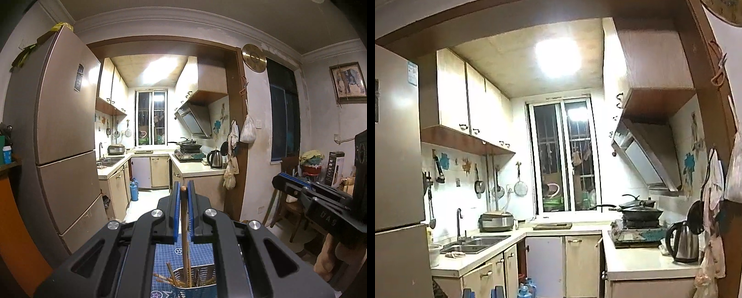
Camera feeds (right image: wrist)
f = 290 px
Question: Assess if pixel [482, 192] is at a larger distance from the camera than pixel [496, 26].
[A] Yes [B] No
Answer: A

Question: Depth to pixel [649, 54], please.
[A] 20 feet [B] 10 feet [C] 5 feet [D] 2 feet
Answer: C

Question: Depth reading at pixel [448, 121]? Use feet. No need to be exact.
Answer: 6 feet

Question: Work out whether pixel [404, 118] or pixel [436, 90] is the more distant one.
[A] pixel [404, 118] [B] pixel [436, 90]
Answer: B

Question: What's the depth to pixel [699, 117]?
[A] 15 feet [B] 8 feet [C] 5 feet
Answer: C

